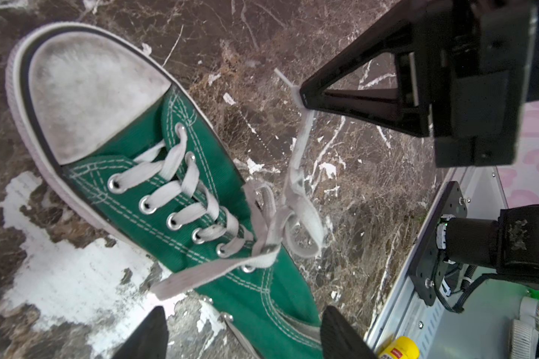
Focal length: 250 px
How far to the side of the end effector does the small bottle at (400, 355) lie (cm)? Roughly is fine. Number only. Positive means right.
+19
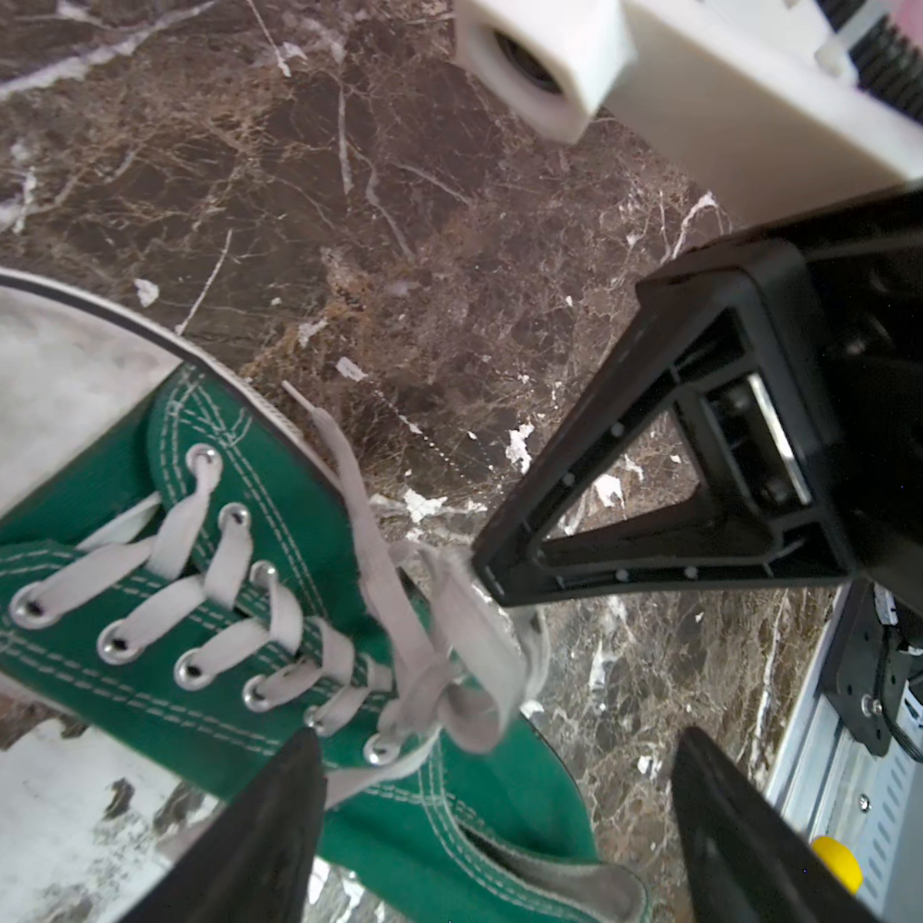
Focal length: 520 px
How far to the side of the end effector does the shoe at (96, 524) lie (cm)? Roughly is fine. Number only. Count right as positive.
-9
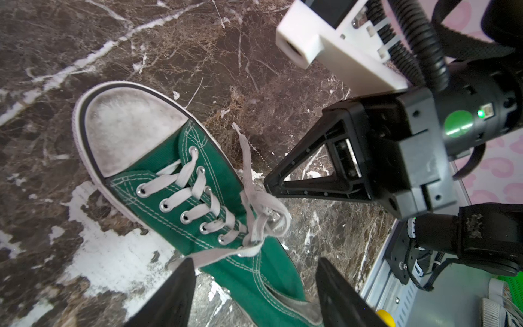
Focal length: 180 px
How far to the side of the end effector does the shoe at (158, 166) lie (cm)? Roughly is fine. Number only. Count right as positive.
-7
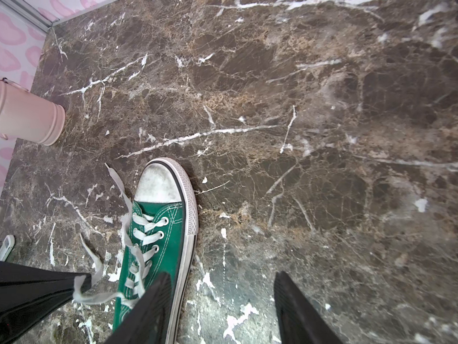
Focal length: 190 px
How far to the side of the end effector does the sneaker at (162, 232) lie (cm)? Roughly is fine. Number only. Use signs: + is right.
-7
